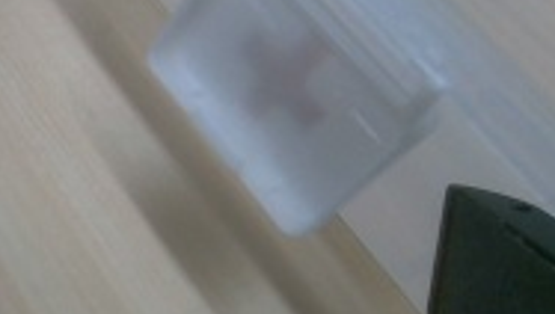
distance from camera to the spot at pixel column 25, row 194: 8.3 inches
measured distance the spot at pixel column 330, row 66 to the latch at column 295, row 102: 0.5 inches
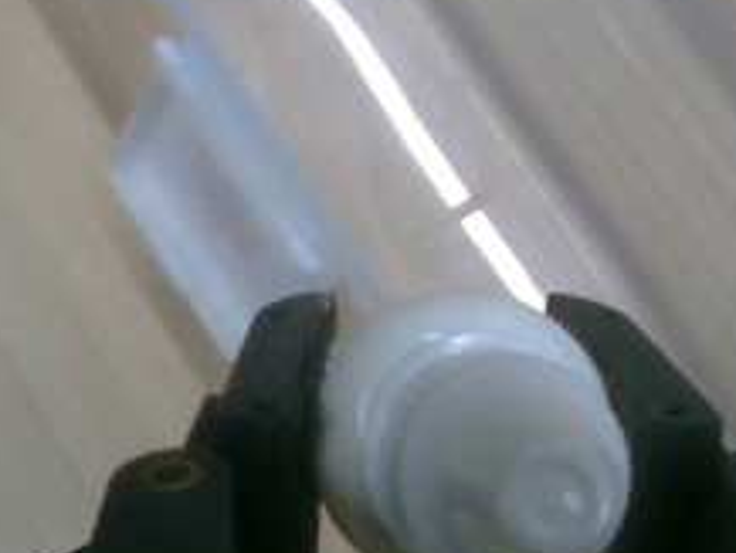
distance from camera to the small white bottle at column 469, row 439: 2.8 inches
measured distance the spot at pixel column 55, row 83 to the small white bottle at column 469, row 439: 9.4 inches
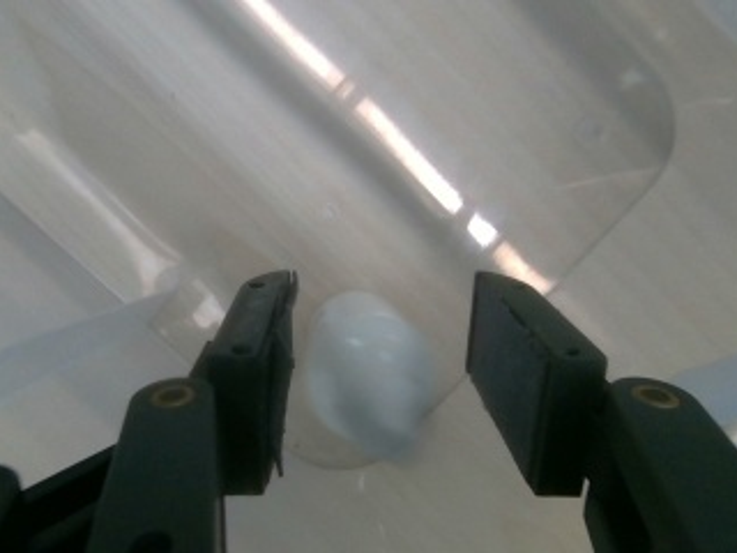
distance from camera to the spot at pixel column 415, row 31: 6.3 inches
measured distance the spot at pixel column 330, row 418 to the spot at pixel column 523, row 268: 3.3 inches
